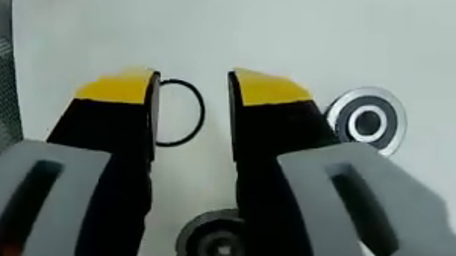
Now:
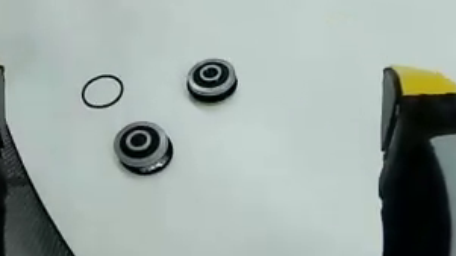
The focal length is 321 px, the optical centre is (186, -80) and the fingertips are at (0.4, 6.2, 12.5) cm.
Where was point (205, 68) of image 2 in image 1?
[358, 113]
